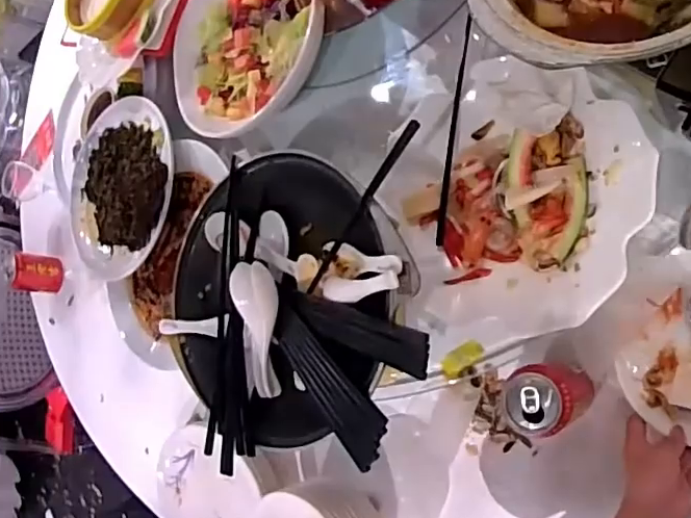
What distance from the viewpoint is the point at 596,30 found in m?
0.472

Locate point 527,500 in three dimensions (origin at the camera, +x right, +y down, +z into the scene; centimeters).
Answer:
(17.9, 25.9, 63.1)

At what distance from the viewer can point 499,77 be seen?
601mm

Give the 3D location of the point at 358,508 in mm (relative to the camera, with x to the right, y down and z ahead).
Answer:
(-1, 265, 662)

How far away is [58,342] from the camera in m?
1.131

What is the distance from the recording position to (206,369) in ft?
2.187

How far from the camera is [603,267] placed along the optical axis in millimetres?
532

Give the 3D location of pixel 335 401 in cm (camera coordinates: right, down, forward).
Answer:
(-1.2, 11.7, 53.2)

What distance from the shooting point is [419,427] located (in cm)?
69.5

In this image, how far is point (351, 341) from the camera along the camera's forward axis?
540mm

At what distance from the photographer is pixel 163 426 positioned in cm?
96.5

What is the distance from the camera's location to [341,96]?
2.636 ft

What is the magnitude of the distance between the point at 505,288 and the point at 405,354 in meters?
0.154

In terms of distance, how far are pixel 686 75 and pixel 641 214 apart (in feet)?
0.434
